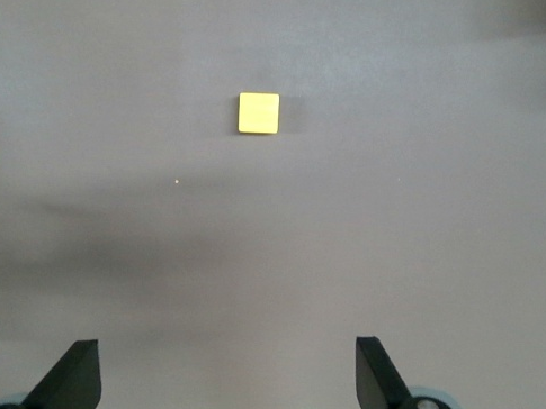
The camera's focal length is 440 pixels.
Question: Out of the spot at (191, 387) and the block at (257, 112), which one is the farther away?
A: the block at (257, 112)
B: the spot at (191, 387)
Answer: B: the spot at (191, 387)

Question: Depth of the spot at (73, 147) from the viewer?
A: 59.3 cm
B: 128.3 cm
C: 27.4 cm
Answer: A: 59.3 cm

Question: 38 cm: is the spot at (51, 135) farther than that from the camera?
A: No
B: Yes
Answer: B: Yes

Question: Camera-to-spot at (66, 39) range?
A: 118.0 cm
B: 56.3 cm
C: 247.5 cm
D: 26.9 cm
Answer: B: 56.3 cm

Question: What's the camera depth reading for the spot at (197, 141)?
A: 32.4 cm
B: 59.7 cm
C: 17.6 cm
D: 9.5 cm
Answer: B: 59.7 cm

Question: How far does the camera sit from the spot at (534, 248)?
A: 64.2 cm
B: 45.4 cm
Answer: A: 64.2 cm

